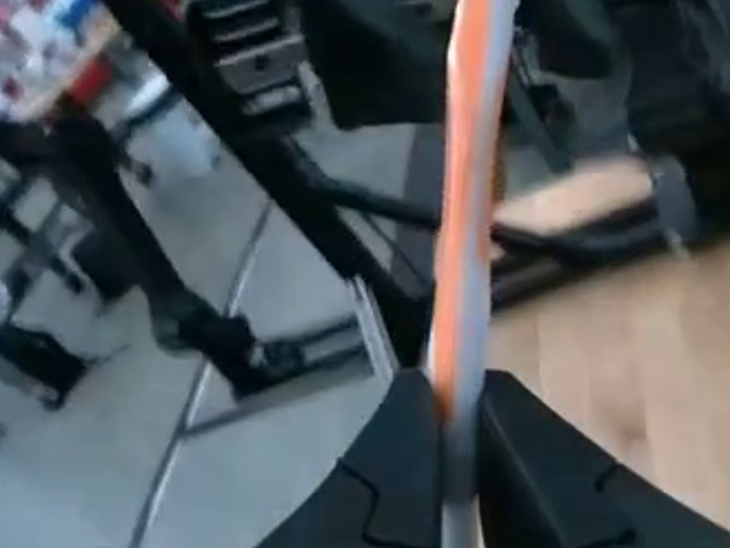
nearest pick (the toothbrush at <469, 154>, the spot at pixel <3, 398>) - The toothbrush at <469, 154>.
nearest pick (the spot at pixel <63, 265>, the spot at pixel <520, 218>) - The spot at pixel <520, 218>.
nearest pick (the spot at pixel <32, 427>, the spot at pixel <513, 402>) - The spot at pixel <513, 402>.
